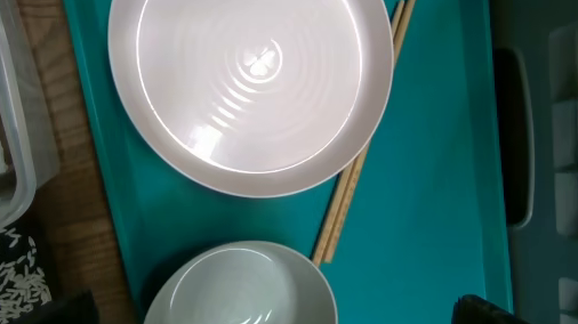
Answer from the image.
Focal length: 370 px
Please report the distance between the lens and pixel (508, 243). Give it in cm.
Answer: 33.8 centimeters
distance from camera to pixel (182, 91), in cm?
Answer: 24.0 centimeters
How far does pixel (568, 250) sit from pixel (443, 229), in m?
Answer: 0.092 meters
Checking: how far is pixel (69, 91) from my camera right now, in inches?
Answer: 8.8 inches
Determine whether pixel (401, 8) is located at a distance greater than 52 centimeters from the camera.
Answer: No
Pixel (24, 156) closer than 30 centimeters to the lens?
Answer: Yes
